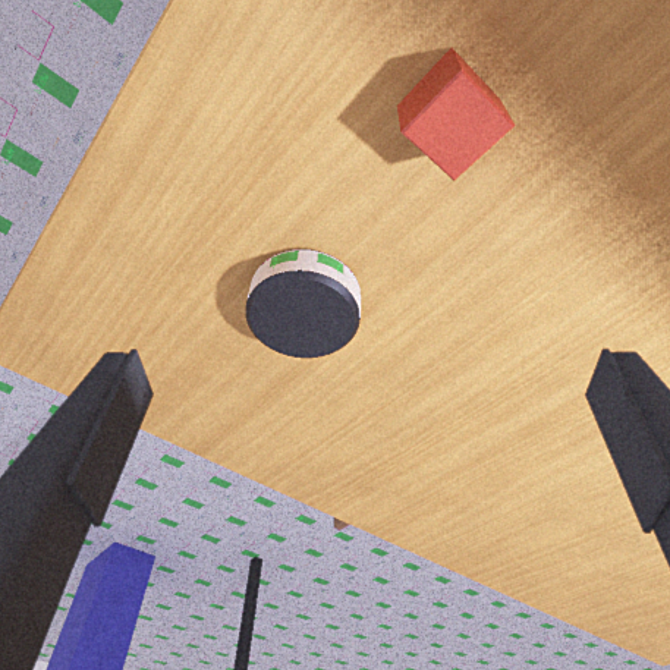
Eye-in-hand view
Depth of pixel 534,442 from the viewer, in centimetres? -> Roughly 53.7 centimeters
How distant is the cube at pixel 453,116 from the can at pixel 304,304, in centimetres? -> Roughly 16.3 centimeters
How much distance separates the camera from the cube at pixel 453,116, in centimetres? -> Roughly 27.8 centimeters
